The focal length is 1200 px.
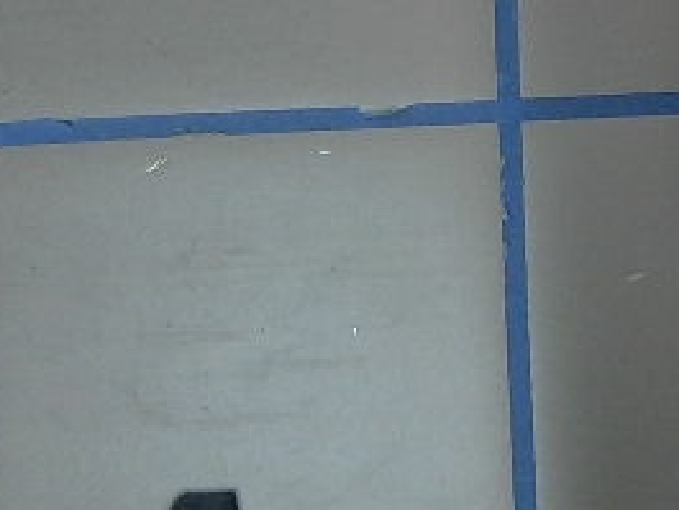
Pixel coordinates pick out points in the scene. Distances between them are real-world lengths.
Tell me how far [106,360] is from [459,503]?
0.166 meters

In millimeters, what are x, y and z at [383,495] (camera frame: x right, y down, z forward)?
(19, 105, 529)

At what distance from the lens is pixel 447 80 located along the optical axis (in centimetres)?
50.6

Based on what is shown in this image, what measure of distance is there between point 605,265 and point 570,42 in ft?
0.315

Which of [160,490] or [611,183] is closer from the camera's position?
[611,183]

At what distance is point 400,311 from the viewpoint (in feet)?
1.703

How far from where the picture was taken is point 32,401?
1.800 feet

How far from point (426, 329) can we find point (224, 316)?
88 mm

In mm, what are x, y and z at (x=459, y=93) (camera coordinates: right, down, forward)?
(51, -69, 506)

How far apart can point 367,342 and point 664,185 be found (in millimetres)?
144

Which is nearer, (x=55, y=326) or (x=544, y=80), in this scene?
(x=544, y=80)

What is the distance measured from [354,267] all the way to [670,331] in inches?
5.44

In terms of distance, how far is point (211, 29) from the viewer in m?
0.519

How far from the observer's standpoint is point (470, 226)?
51.1 centimetres

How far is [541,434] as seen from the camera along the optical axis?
51.5 cm

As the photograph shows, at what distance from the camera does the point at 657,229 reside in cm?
49.8

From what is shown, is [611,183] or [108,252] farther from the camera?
[108,252]

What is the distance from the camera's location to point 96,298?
21.24 inches

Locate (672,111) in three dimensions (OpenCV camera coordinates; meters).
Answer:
(0.140, -0.061, 0.492)

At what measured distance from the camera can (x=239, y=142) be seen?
52.2 cm
